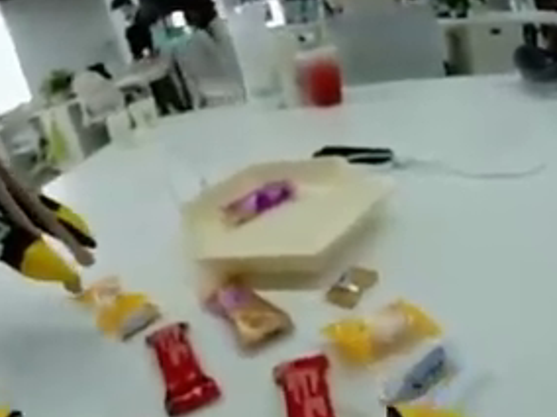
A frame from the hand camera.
How far does the camera sit from the point at (x=197, y=349) in metres? A rough figure will do. Reply in plain English. Answer: Seen from the camera, the point at (x=197, y=349) lies at a depth of 0.3 metres.
Pick the nearer of the point at (x=257, y=325) and the point at (x=51, y=138). Reply in plain English. Answer: In the comparison between the point at (x=257, y=325) and the point at (x=51, y=138), the closer to the camera is the point at (x=257, y=325).
Need the closer of the point at (x=155, y=28) and the point at (x=34, y=77) to the camera. Reply in plain English. Answer: Between the point at (x=155, y=28) and the point at (x=34, y=77), the one more in the foreground is the point at (x=155, y=28).
Straight-line distance, the point at (x=34, y=77) to the point at (x=197, y=349) in metres? A rough figure will do. Reply in plain English. Answer: The distance of the point at (x=34, y=77) from the point at (x=197, y=349) is about 5.6 metres.
